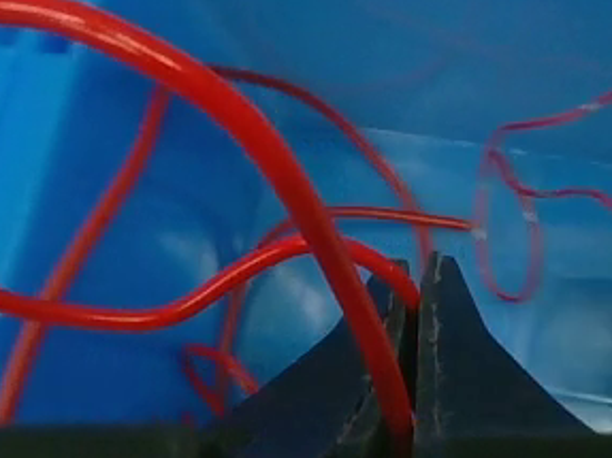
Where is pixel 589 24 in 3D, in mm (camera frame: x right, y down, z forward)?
(59, -43, 167)

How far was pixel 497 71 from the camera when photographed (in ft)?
0.652

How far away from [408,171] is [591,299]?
0.065 meters

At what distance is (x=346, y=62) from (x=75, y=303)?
87 mm

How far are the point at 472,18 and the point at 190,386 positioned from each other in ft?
0.394

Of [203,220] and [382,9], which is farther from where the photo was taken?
[203,220]

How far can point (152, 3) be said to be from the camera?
0.592ft

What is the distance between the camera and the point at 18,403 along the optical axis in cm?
16.0

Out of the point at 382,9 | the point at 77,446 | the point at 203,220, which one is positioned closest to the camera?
the point at 77,446

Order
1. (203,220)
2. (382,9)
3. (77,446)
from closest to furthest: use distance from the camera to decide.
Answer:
(77,446)
(382,9)
(203,220)

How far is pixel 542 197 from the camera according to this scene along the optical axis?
24.1 centimetres

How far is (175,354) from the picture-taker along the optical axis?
0.724ft

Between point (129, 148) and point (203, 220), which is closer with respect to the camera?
point (129, 148)

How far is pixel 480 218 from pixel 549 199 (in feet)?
0.069

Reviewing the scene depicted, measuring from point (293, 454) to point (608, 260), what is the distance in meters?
0.185

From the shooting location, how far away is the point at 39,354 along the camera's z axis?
0.164 m

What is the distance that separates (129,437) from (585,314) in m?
0.214

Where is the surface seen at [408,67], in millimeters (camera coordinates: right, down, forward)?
(25, -40, 207)

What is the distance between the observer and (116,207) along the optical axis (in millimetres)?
176

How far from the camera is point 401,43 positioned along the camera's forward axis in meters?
0.196

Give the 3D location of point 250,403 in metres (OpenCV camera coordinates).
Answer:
(-0.005, 0.018, 0.089)

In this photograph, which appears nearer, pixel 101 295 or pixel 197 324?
pixel 101 295

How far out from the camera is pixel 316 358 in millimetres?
100
